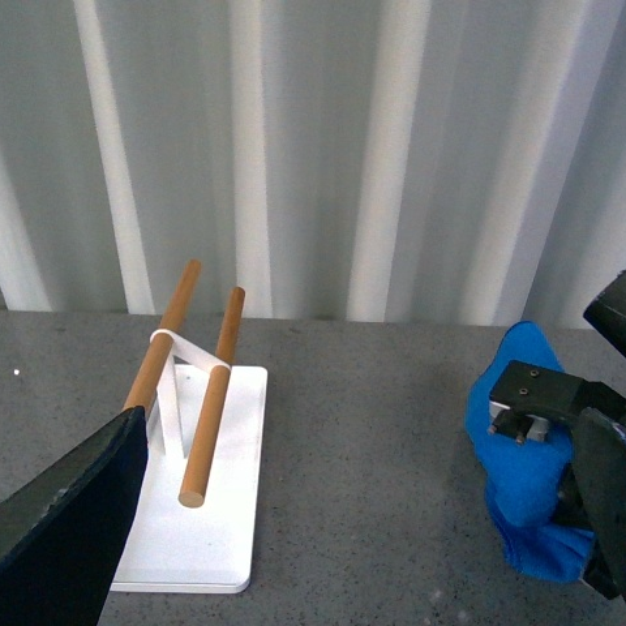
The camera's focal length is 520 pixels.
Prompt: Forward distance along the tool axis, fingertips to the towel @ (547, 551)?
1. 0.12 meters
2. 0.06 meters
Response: 1

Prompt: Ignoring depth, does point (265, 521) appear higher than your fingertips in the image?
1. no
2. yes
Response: 1

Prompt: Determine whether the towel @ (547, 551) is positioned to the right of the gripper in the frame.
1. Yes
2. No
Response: 1

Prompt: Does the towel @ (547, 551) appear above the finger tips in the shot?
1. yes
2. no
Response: 2

